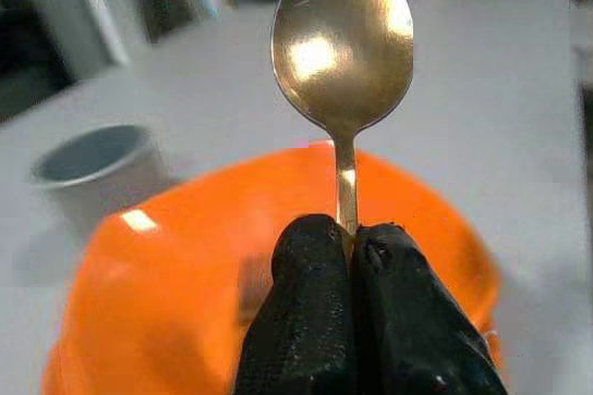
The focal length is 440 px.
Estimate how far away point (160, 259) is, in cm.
23.8
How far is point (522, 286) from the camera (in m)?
0.24
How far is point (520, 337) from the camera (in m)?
0.21
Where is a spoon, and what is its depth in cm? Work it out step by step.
Location: (341, 42)
Edge pixels: (279, 86), (409, 86)
Apparent span = 409 - 279 = 130 px
Real span ~ 3.4 cm
Depth = focal length * real span / apparent span = 440 * 3.4 / 130 = 11.5 cm
